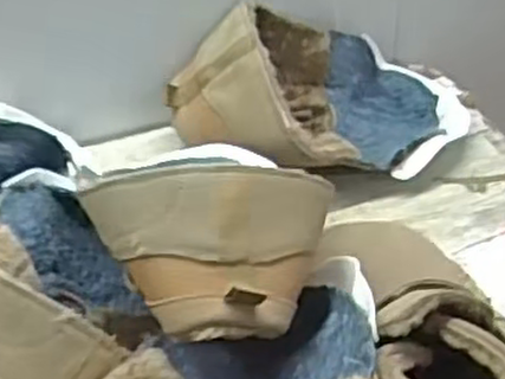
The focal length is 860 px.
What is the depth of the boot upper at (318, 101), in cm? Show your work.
Edge pixels: (180, 69), (471, 128)
Actual span ≈ 26.9 cm
Apparent span = √((471 − 180)² + (128 − 69)²) = 297 px
Depth = focal length × actual span ÷ apparent span = 860 × 26.9 ÷ 297 = 77.9 cm
